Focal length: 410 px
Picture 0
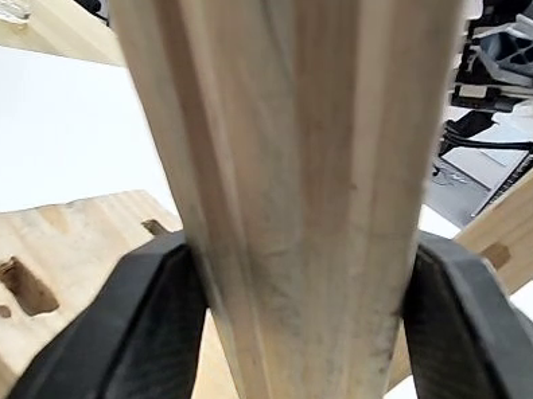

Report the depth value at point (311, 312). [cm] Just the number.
7.7
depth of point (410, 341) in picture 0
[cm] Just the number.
8.2
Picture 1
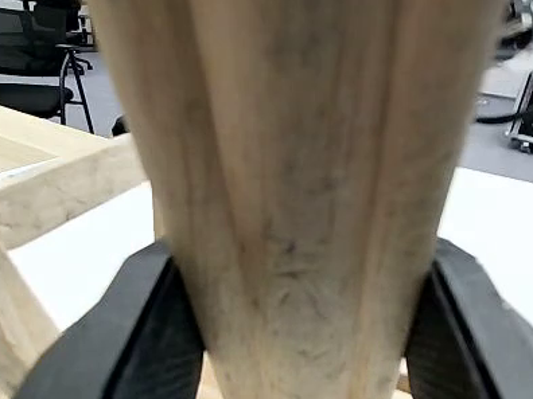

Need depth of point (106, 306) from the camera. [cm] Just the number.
6.5
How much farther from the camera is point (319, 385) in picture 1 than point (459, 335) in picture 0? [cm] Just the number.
2.3
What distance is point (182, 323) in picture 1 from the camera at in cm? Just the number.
7.5
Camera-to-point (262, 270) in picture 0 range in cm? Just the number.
7.4
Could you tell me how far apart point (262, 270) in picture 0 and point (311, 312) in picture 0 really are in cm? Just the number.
1.3
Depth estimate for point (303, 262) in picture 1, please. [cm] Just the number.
6.5
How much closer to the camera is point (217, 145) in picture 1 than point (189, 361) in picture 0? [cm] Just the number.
2.5
